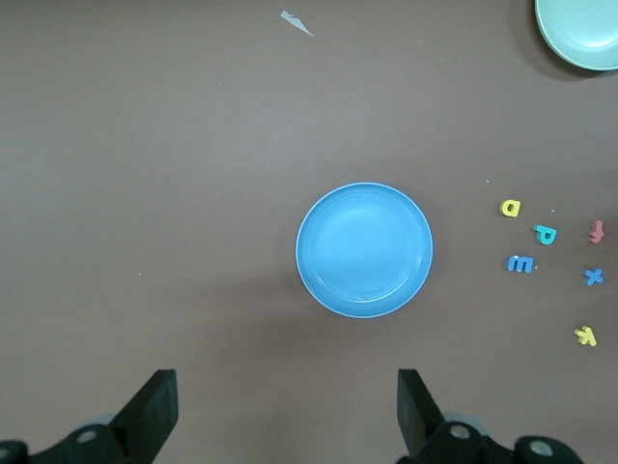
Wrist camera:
how far away is the blue plate near (x=363, y=242) from the camera in this shot
Round it. Tell me briefly. The blue plate near (x=363, y=242) sits 55 cm from the camera.
Find the true width of the blue plate near (x=363, y=242). Round it. Tell me briefly. The blue plate near (x=363, y=242) measures 19 cm across.
